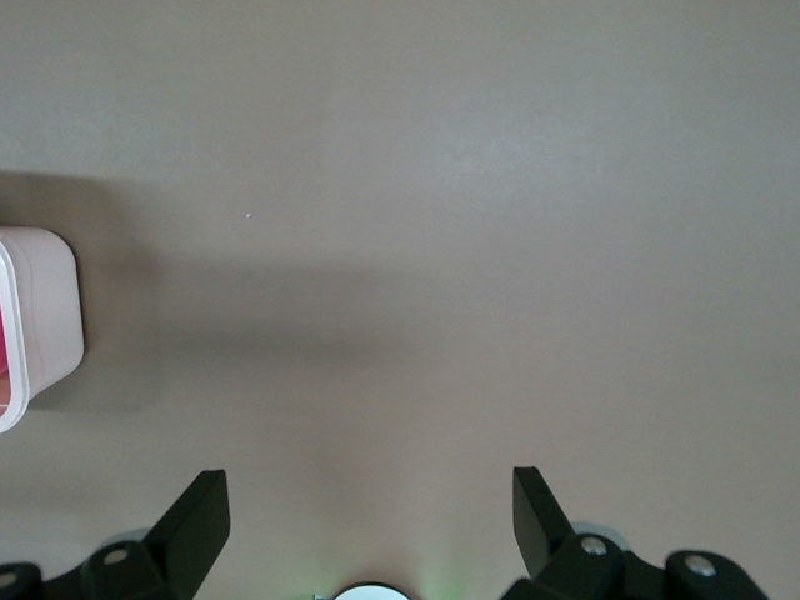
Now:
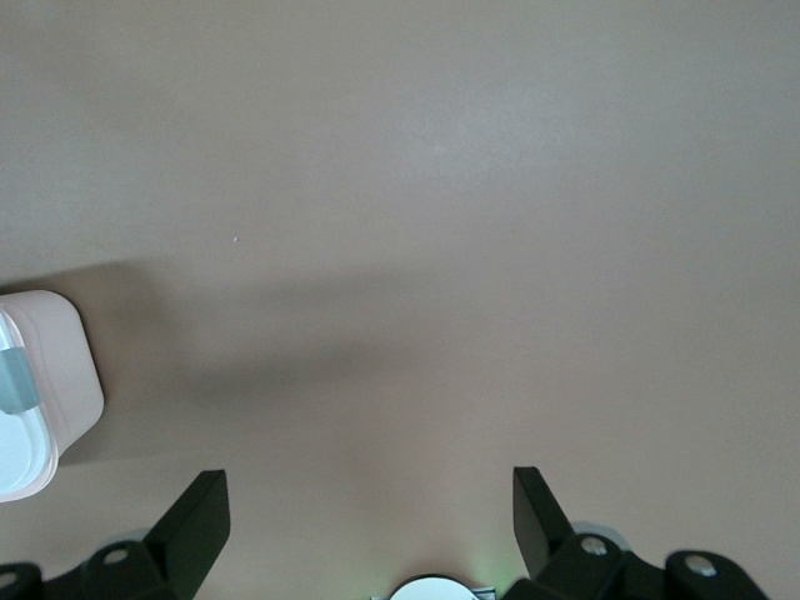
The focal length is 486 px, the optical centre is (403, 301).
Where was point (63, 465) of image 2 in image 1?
[31, 409]
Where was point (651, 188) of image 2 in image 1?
[666, 244]
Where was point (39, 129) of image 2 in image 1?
[70, 65]
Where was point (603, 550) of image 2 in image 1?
on the gripper
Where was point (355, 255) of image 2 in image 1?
[365, 254]
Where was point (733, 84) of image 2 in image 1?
[763, 159]
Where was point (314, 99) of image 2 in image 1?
[354, 91]
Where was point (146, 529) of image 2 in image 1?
[102, 486]
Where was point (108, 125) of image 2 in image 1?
[141, 76]
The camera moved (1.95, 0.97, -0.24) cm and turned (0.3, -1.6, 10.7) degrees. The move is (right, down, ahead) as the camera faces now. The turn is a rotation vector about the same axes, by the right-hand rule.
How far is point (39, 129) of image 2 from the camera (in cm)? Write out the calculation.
Same point in image 1: (70, 65)
Lens distortion: small
Without the rotation = (70, 65) rotated by (-0.3, 1.6, -10.7) degrees = (54, 136)
Disparity in x = 54 - 39 = 15 px
Pixels from centre = 54 - 403 = -349 px
Depth = (focal length * move right - pixels from centre * move ahead) / disparity = (486 * 1.95 - (-349) * (-0.24)) / 15 = (947.7 - 83.76) / 15 = 863.94 / 15 = 57.6 cm
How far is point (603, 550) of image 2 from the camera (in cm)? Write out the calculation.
Same point in image 1: it moves with the camera, so can't triangulate
Depth by eye: about 10.1 cm
